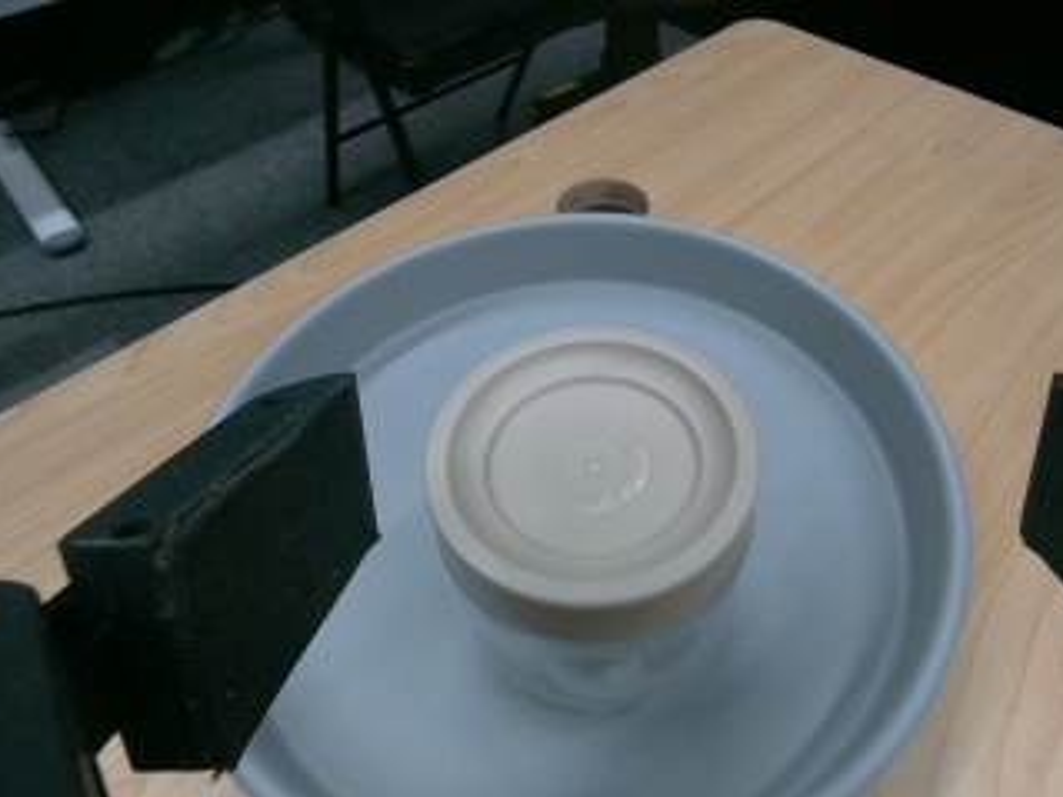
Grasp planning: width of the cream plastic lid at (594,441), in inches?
2.9 in
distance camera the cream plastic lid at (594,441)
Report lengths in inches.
6.9 in
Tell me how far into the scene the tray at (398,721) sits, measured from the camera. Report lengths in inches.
8.5 in
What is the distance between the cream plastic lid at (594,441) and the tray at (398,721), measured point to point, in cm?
11.3 cm
